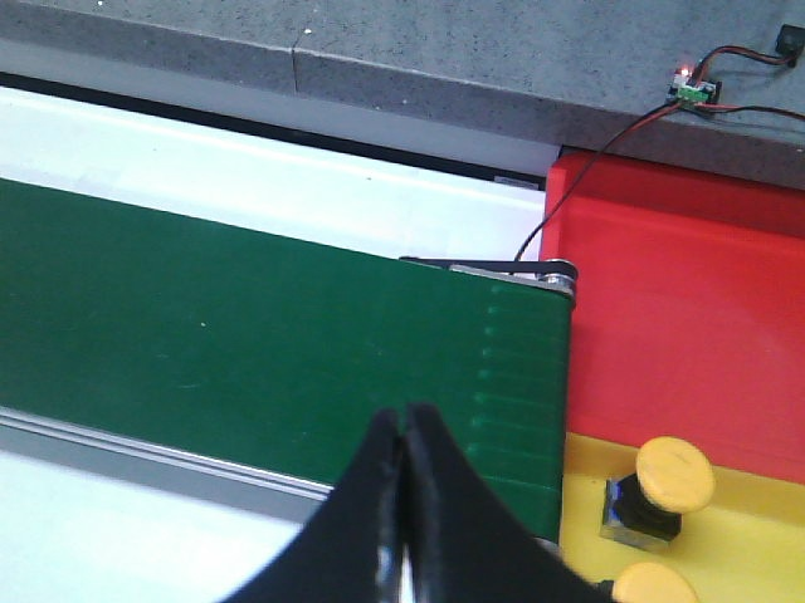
As the camera sees it, getting the yellow tray seen at x=738, y=549 to the yellow button seen at x=674, y=474 takes a move of 6.0 cm left, 5.9 cm up and 5.2 cm back.
Vertical direction of the red tray seen at x=688, y=344 from the yellow button in the frame: up
the way the red tray seen at x=688, y=344 has to move sideways to be horizontally centred in the shot: left.
